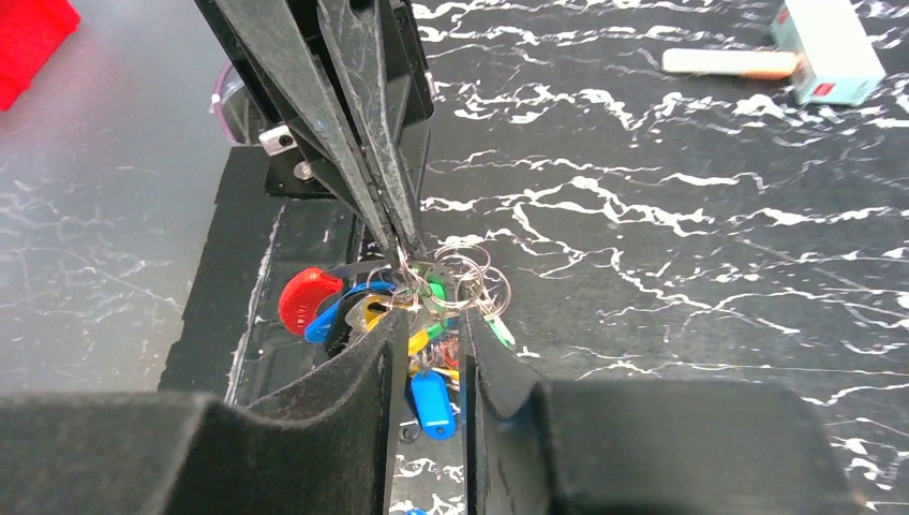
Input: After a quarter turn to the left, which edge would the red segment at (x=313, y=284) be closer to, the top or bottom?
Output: bottom
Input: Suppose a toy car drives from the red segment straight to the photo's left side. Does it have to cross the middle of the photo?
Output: no
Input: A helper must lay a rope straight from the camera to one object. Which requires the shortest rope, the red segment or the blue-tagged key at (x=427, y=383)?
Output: the red segment
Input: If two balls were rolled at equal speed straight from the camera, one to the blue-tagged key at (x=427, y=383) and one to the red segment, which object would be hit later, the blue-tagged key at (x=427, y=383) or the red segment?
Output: the blue-tagged key
